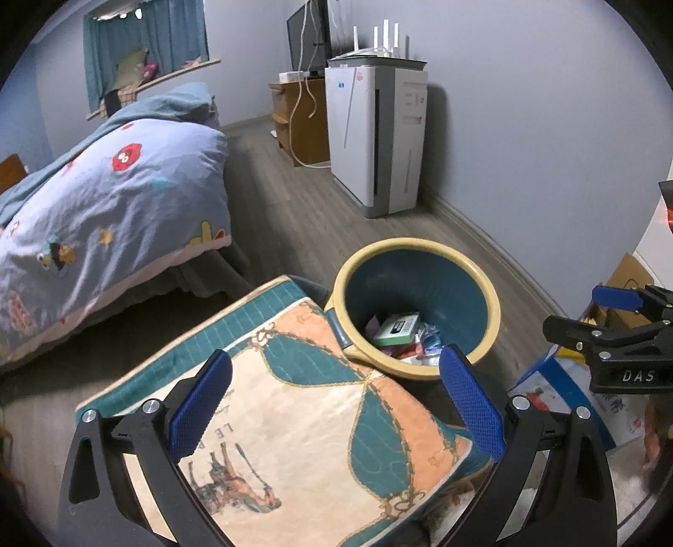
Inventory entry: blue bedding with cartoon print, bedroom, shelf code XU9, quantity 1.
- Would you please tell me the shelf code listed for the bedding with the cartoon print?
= Shelf code XU9
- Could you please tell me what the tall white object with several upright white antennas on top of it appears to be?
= It appears to be an air purifier or a similar home appliance.
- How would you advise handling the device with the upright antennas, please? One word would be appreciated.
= Carefully
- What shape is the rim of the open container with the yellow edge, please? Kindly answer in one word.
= Round
- How far do you reckon the spot @ x=488, y=295 is from the cushion @ x=295, y=404 in centimetres?
= 32.5
- Which one's further back, the spot at x=474, y=99 or the cushion @ x=295, y=404?
= spot at x=474, y=99
- Which object, the spot at x=382, y=392 or the spot @ x=488, y=295, has more distance to the camera?
= spot @ x=488, y=295
- Please tell me the depth of the spot at x=429, y=492 as seen from the camera. I need it in centimetres.
= 20.2
